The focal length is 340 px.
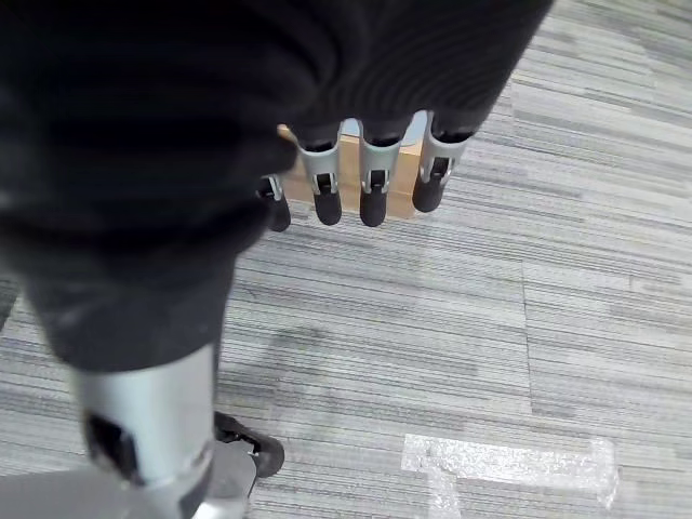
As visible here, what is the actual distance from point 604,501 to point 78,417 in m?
0.748

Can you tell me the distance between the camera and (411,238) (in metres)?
0.610

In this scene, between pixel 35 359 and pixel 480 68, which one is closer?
pixel 480 68

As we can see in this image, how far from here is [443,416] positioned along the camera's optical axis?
50.2 cm

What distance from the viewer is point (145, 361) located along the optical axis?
70 millimetres

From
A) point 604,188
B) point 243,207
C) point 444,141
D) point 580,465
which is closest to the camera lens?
point 243,207

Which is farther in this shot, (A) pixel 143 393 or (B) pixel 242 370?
(B) pixel 242 370

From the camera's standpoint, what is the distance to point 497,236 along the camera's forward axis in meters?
0.620

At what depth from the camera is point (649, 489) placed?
18.96 inches

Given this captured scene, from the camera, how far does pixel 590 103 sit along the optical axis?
0.728 meters

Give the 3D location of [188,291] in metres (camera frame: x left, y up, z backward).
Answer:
(0.026, -0.003, -0.063)

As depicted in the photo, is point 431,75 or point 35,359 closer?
point 431,75

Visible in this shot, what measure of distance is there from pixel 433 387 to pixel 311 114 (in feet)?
1.684

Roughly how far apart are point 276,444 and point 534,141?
2.394 feet

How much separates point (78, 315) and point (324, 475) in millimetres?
497

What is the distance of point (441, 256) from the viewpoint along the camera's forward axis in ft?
1.968

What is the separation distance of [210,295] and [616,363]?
689mm

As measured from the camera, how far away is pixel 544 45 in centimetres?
77.7

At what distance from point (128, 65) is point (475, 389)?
571 mm

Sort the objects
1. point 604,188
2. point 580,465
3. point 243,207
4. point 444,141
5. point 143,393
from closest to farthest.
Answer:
point 243,207 → point 143,393 → point 444,141 → point 580,465 → point 604,188

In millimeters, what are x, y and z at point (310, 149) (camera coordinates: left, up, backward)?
(8, 51, -137)

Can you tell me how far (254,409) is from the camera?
0.498 meters

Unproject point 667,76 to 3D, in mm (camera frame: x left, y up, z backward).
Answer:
(-763, 455, -763)
